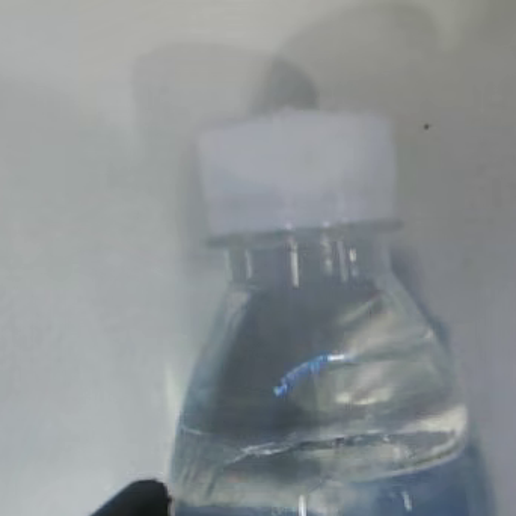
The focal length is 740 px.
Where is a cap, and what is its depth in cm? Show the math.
Location: (288, 169)
Endpoints: (291, 110), (304, 227)
Apparent size = √((304 - 291)² + (227 - 110)²) = 118 px
Physical size ≈ 1.7 cm
Depth = focal length × physical size / apparent size = 740 × 1.7 / 118 = 10.7 cm
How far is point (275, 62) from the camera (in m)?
0.147
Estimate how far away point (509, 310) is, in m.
0.159
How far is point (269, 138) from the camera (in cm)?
11.1
